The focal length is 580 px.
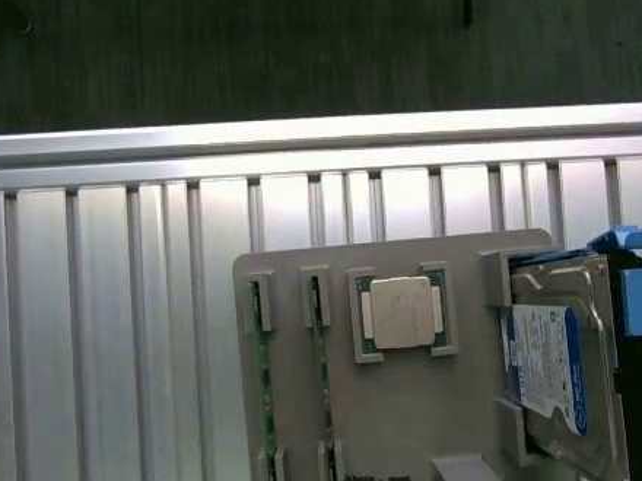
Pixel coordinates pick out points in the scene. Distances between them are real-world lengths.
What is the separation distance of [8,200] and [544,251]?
0.343 meters

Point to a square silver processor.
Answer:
(401, 312)

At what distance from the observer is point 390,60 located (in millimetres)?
1277

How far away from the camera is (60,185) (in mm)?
387

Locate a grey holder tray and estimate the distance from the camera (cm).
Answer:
(454,420), 35.8 cm

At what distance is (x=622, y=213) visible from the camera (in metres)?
0.379

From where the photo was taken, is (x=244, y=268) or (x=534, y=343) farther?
(x=244, y=268)

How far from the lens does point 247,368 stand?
0.366m

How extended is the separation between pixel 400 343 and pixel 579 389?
12.3cm

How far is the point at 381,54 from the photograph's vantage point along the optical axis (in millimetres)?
1279

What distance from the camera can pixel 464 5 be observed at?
1270 mm

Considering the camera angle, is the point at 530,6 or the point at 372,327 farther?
the point at 530,6

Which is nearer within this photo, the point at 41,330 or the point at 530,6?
the point at 41,330

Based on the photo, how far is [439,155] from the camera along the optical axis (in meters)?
0.384

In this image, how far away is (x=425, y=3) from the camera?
4.248 ft

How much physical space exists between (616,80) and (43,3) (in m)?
1.272

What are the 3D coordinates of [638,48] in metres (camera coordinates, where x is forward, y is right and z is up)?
(1.283, 0.718, 0.435)

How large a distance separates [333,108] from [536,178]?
3.023 feet

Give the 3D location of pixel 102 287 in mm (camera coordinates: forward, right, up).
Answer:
(379, -141, -31)
